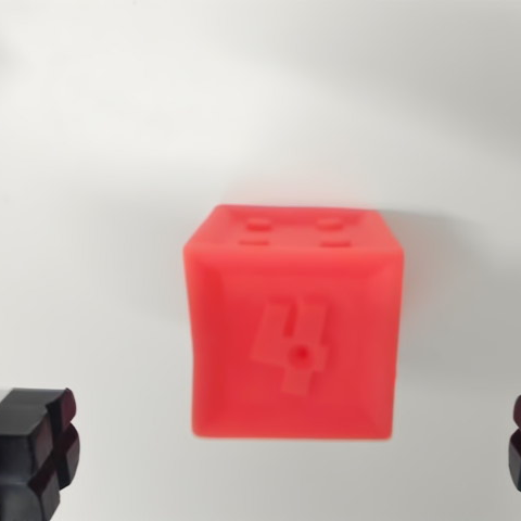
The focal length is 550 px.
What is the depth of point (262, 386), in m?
0.148
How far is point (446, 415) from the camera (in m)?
0.204
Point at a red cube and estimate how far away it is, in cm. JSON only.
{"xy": [293, 288], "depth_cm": 14.2}
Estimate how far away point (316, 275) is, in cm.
14.1
